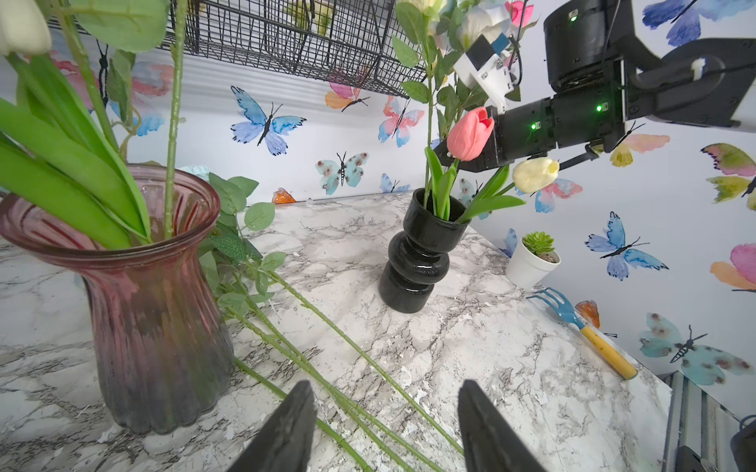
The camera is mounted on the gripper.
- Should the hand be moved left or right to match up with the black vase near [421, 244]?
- right
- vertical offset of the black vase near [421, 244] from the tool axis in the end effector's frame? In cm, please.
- down by 8.8 cm
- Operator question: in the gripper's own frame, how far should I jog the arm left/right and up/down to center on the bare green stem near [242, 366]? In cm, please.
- left by 16.4 cm, then down by 17.7 cm
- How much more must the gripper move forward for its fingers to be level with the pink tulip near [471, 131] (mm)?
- roughly 187 mm
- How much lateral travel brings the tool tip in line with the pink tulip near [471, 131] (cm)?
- right by 7.9 cm
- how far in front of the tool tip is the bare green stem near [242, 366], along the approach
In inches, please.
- roughly 6.1 in
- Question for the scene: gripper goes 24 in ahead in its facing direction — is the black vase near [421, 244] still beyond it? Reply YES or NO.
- NO
